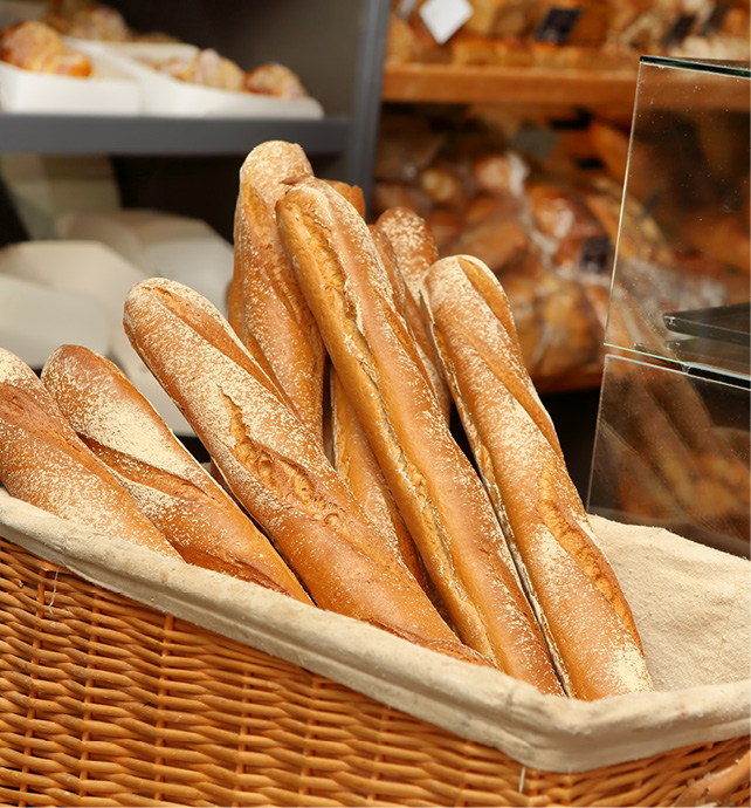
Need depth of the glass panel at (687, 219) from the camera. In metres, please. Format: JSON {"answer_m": 1.36}
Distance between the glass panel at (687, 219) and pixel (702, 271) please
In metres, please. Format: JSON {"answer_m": 0.05}
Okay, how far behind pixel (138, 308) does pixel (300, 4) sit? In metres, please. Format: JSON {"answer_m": 1.06}
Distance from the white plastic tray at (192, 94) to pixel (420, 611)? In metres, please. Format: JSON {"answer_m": 1.20}
